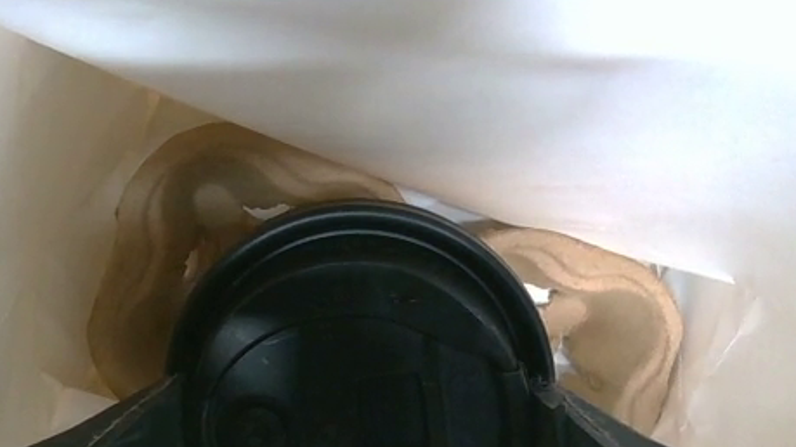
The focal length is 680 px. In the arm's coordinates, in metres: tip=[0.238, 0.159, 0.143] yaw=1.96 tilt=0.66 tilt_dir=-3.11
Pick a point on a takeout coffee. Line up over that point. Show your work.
Takeout coffee: at (333, 312)
Spot straight below the gripper: (357, 401)
Gap right in the picture ≈ -0.007 m
Gap up in the picture ≈ 0.023 m
Picture right, in the arm's axes = (cos(yaw), sin(yaw)) = (cos(1.96), sin(1.96)) = (-0.379, 0.925)
Picture up, in the arm's axes = (-sin(yaw), cos(yaw)) = (-0.925, -0.379)
Move = gap right × picture right + gap up × picture up = -0.007 × (-0.379, 0.925) + 0.023 × (-0.925, -0.379) = (-0.019, -0.015) m
New position = tip + move = (0.238, 0.159) + (-0.019, -0.015) = (0.219, 0.144) m
Distance to move = √((-0.019)² + (-0.015)²) = 0.024 m
Lined up before moving (within 0.02 m)? 0.024 ≥ 0.02, so no
